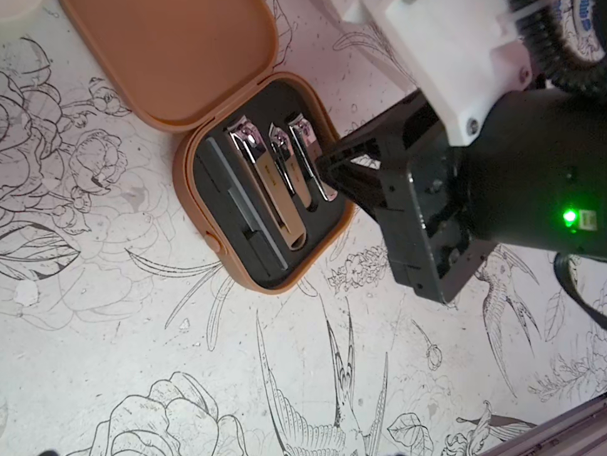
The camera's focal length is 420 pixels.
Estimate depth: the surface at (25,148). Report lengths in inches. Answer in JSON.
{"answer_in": 7.3}
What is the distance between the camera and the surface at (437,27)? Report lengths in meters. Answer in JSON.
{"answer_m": 0.167}
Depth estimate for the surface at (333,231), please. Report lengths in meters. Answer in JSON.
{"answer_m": 0.291}
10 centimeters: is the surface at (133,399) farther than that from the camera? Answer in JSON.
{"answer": true}
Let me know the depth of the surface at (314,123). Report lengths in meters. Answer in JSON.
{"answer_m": 0.285}
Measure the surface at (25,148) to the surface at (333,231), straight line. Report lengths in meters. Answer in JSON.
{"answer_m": 0.190}
